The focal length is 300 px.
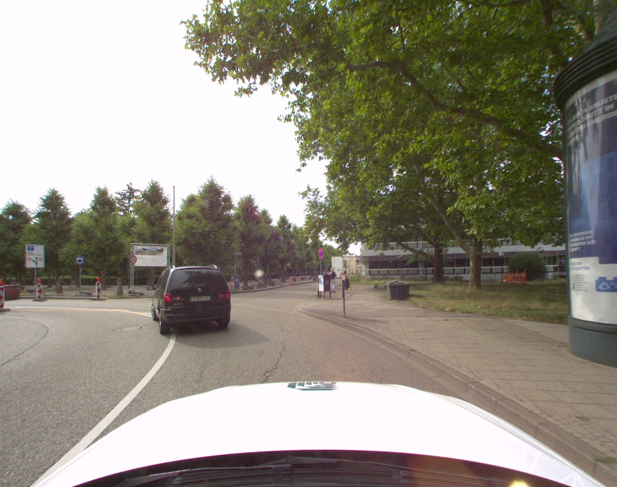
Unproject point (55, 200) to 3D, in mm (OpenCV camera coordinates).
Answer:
(-28144, -4699, 33632)

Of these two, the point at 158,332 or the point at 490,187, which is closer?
the point at 490,187

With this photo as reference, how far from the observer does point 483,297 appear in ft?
43.3

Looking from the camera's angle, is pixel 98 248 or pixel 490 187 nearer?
pixel 490 187

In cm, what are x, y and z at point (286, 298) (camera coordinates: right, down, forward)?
(-133, 326, 1769)

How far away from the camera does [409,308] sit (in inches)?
395

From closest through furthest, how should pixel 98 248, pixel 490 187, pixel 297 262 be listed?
pixel 490 187
pixel 98 248
pixel 297 262

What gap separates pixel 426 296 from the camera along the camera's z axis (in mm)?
14002

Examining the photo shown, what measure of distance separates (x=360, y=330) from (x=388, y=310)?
3.03 metres

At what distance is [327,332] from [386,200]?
34.8 ft

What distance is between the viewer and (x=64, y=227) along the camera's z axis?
33.8 metres

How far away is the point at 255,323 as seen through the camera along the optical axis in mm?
8612

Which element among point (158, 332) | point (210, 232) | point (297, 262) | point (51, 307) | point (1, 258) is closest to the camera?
point (158, 332)

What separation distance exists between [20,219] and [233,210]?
28301mm

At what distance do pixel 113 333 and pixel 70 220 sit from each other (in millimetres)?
34887

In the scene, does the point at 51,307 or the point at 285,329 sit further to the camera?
the point at 51,307

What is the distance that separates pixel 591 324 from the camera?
13.8ft

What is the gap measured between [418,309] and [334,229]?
20.2m

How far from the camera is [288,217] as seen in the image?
1876 inches

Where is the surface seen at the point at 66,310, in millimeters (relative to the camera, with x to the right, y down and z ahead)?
(-11763, 3225, 14279)

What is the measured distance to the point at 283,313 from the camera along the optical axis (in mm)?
10513

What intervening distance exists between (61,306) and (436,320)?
19637mm

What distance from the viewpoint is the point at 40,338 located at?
764 cm
